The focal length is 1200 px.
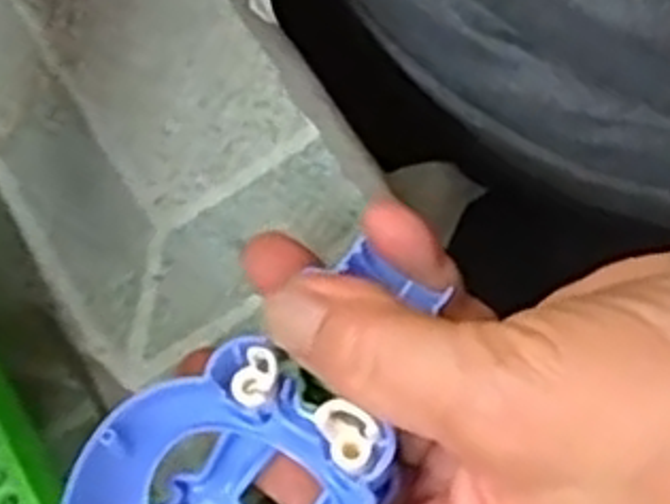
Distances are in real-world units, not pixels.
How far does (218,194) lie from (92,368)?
0.179 feet

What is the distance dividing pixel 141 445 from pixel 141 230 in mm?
77

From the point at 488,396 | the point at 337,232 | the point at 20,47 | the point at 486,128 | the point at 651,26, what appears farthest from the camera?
the point at 486,128

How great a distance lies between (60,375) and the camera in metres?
0.308

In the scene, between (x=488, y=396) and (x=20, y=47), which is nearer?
(x=488, y=396)

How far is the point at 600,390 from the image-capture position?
0.209 metres

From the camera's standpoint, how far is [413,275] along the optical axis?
0.849ft

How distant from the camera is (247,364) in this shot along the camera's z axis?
25.0 cm

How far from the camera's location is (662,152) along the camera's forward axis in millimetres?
339

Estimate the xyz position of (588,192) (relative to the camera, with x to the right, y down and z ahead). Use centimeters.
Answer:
(8.0, -1.9, 37.2)

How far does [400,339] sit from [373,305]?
0.011 meters

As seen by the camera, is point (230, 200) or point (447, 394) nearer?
point (447, 394)

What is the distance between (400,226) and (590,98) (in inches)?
4.10

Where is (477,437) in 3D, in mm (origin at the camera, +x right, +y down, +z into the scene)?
(26, 33, 213)

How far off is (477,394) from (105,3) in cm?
17.7

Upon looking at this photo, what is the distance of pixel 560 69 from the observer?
337 millimetres

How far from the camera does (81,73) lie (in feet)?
1.084

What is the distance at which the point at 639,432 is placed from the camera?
20.7 cm

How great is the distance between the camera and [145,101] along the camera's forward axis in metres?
0.326

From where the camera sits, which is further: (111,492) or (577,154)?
(577,154)

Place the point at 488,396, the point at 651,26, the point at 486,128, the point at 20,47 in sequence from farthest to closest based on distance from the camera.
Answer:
1. the point at 486,128
2. the point at 20,47
3. the point at 651,26
4. the point at 488,396

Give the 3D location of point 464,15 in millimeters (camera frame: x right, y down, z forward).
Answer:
(39, -71, 359)
